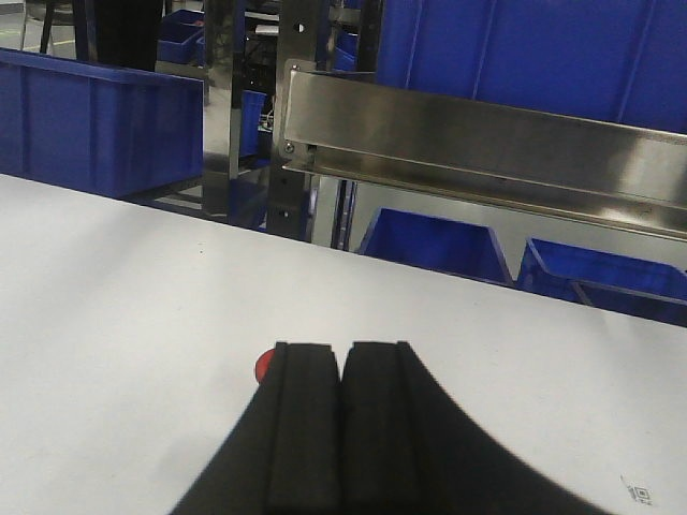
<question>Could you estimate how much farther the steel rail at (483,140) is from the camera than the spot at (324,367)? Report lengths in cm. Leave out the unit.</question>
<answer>41.5</answer>
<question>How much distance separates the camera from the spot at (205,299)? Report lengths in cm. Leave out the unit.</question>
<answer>46.1</answer>
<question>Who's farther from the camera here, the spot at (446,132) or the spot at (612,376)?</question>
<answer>spot at (446,132)</answer>
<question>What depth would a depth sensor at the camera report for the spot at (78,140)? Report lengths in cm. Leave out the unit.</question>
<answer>70.8</answer>
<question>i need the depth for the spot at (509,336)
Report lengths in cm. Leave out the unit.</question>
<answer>47.3</answer>
